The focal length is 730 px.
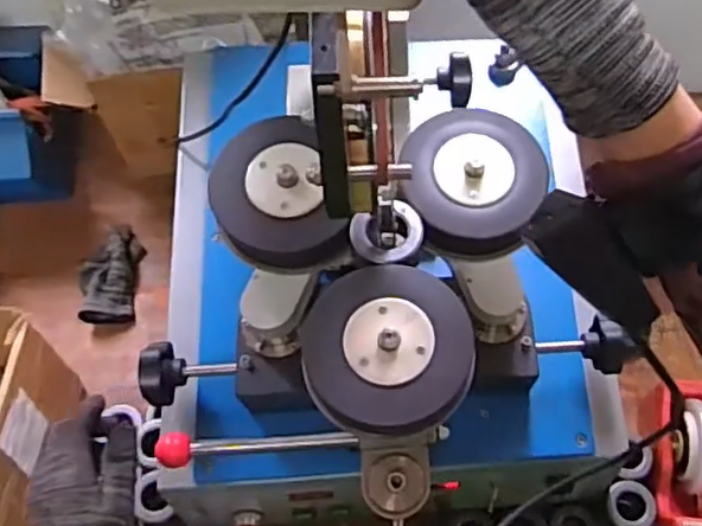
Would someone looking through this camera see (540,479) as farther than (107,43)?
No

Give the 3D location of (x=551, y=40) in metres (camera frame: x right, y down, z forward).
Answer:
(0.075, -0.082, 0.266)

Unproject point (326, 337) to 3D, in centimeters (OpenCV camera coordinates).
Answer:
(-1.6, 5.9, 58.2)

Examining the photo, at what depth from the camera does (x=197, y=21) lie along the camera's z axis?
3.462 feet

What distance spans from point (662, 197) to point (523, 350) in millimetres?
455

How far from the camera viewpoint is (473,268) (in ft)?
2.29

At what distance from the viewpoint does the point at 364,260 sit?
620 millimetres

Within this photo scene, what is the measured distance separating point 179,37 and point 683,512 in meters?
0.91

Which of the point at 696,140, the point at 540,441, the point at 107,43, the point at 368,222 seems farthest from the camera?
the point at 107,43

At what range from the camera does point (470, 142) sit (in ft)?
2.13

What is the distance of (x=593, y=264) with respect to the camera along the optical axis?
1.018ft

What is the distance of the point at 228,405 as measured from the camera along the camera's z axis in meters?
0.78

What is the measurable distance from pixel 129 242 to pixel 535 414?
65.3 cm

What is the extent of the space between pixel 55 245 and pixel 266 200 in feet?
2.18

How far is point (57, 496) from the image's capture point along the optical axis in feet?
1.80

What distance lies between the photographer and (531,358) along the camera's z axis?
28.35 inches

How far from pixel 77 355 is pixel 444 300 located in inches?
26.26

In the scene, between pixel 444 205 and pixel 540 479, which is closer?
pixel 444 205

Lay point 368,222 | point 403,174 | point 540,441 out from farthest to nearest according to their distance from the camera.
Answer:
point 540,441, point 368,222, point 403,174

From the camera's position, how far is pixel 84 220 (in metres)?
1.21

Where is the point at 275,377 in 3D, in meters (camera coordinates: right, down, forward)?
(-0.071, 0.114, 0.737)

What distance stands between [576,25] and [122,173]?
107.9 cm

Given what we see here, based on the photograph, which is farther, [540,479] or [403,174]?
[540,479]
